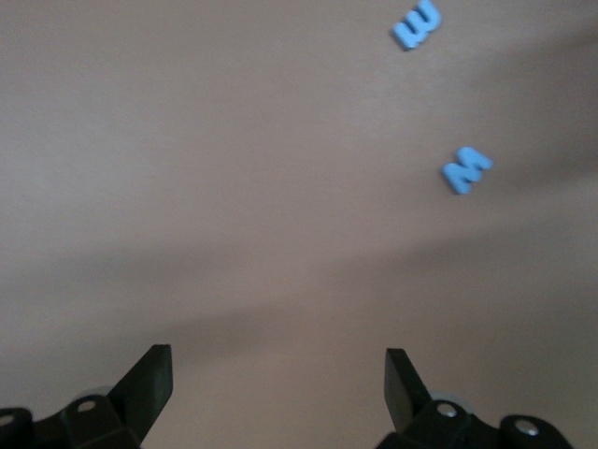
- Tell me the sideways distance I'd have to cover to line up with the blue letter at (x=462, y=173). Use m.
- That's 0.157m right.
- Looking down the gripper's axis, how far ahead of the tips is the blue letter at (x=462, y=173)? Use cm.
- 17.6cm in the pointing direction.
